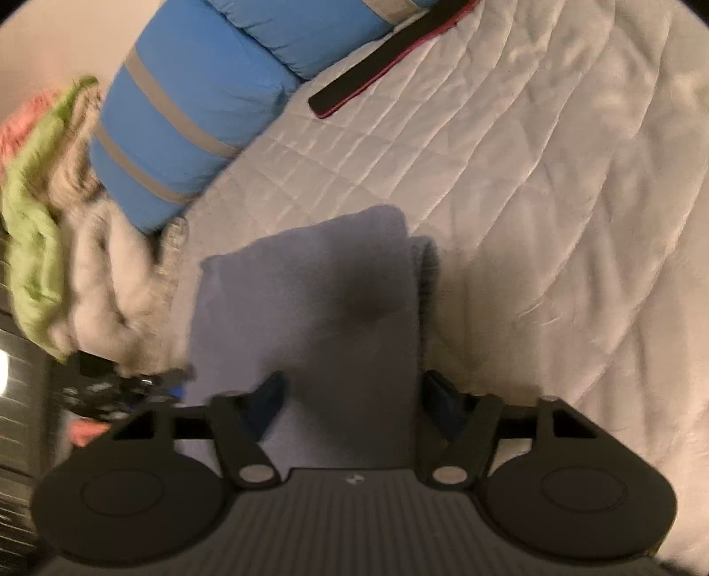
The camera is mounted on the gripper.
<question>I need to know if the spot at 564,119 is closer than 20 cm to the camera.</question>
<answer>yes</answer>
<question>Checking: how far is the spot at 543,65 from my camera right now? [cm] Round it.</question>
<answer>approximately 15 cm</answer>
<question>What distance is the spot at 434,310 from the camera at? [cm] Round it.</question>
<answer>approximately 17 cm</answer>
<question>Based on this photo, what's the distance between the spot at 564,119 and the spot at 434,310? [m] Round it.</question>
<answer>approximately 0.13 m</answer>
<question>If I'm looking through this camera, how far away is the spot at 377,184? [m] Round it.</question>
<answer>approximately 0.24 m</answer>
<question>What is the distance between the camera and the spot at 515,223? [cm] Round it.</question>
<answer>approximately 15 cm</answer>
